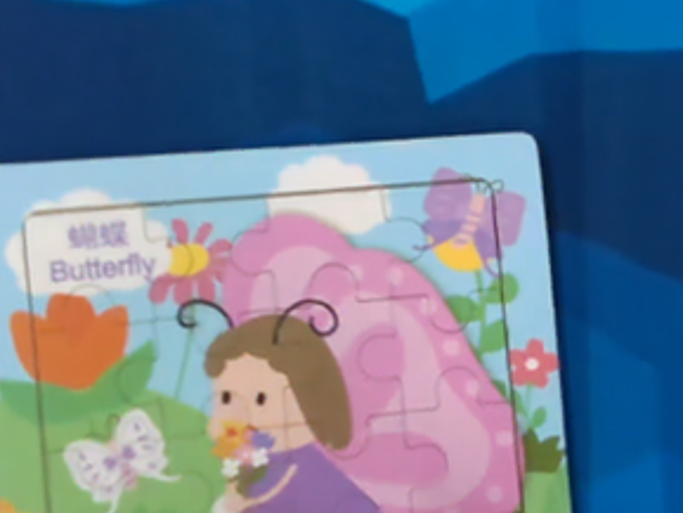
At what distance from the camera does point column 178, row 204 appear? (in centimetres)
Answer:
approximately 28.4 cm
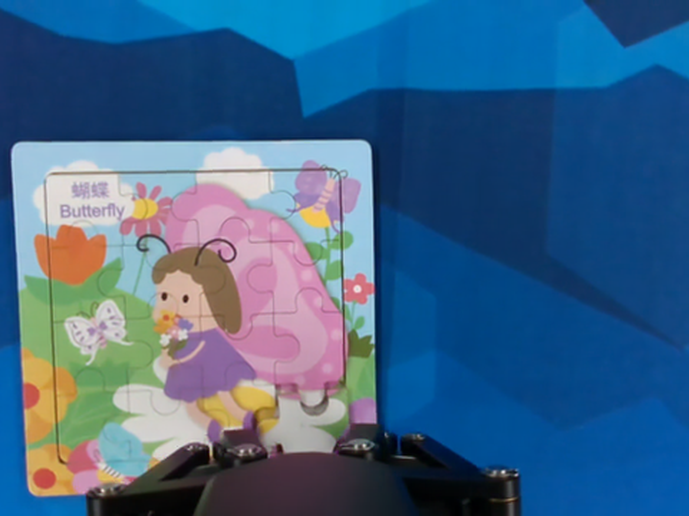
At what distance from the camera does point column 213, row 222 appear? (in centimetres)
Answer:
approximately 27.3 cm
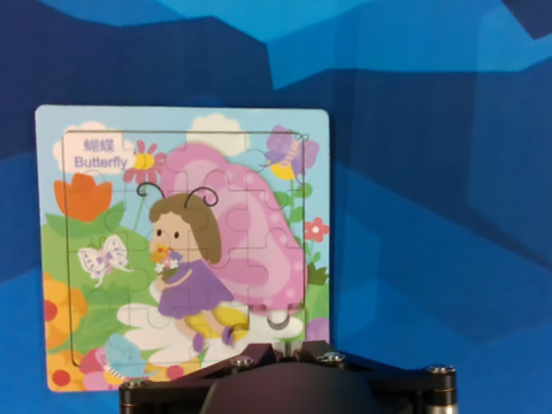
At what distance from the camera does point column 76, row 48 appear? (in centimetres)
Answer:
approximately 26.9 cm
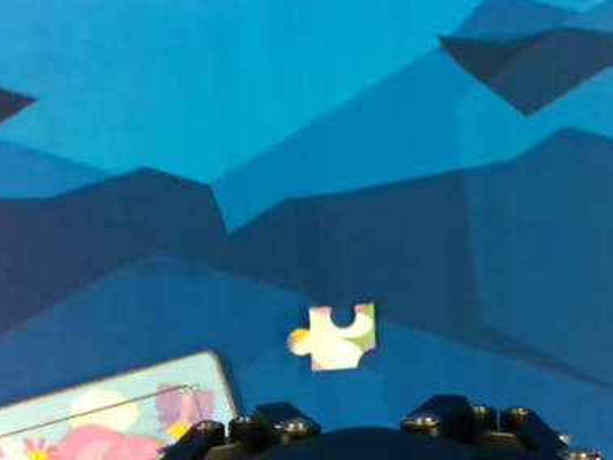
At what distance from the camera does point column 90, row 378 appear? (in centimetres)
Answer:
approximately 35.8 cm
